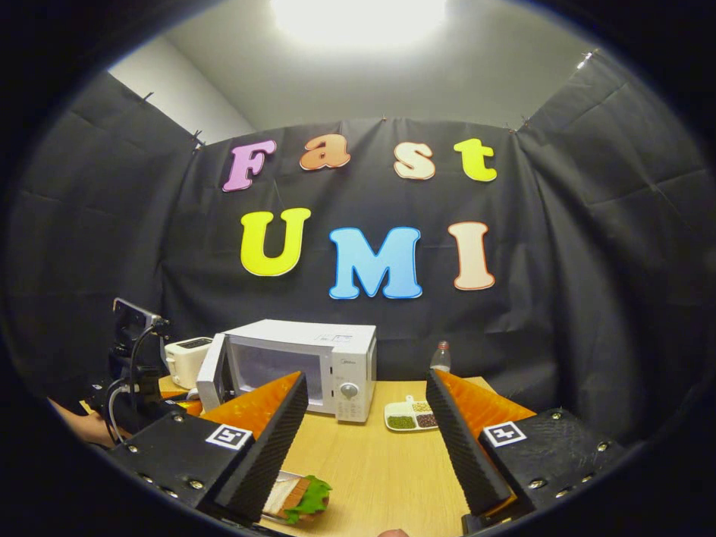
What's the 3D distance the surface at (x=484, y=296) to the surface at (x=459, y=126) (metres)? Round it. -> 0.91m
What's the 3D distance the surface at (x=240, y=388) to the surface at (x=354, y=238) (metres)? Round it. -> 0.70m
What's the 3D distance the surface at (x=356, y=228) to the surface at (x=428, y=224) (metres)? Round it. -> 0.27m
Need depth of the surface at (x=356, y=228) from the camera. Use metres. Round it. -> 0.91m
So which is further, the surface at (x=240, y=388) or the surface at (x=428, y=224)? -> the surface at (x=428, y=224)
